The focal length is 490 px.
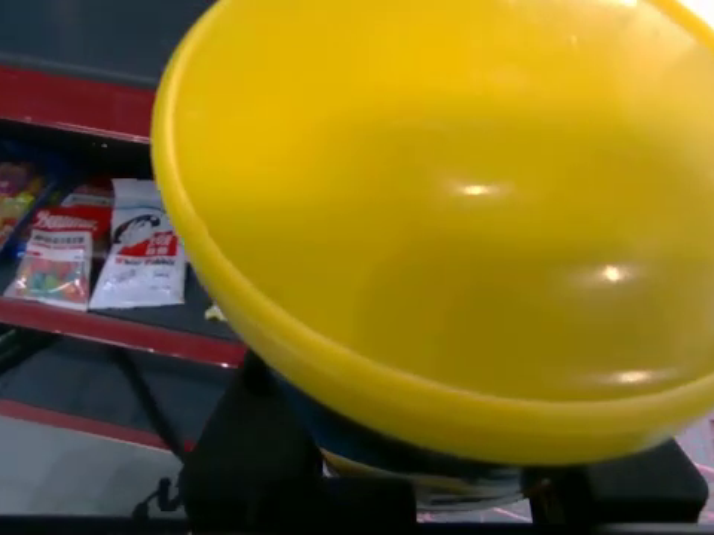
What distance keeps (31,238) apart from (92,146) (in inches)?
7.87

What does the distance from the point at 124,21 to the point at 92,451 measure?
938 mm

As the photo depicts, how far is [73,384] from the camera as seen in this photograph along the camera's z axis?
42.28 inches

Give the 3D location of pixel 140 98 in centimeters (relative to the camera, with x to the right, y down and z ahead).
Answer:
(-16.3, -12.7, 37.2)

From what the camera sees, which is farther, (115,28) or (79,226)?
(79,226)

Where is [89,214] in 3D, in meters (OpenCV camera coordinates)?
(-0.419, -0.083, 0.776)

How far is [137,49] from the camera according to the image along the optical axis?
399 millimetres

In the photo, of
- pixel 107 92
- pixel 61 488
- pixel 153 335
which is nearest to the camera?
pixel 107 92

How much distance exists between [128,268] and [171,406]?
43.1cm

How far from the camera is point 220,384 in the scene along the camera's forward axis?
3.516 ft

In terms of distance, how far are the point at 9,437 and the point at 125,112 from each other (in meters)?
1.014

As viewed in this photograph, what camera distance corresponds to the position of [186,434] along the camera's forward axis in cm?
102.1

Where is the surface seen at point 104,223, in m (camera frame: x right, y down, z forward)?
(-0.394, -0.068, 0.772)

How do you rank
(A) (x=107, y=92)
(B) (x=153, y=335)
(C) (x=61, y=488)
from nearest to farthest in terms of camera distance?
(A) (x=107, y=92), (B) (x=153, y=335), (C) (x=61, y=488)

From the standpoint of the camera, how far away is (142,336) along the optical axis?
0.731 metres

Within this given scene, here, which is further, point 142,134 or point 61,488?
point 61,488

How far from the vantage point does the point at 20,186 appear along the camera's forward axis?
2.700ft

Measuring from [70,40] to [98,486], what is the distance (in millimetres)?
937

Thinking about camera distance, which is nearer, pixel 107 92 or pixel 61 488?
pixel 107 92

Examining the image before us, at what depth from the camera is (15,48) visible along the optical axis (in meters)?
0.393

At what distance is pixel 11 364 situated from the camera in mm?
1088

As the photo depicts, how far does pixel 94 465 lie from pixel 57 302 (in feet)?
1.610

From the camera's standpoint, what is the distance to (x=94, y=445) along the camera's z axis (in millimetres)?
1057
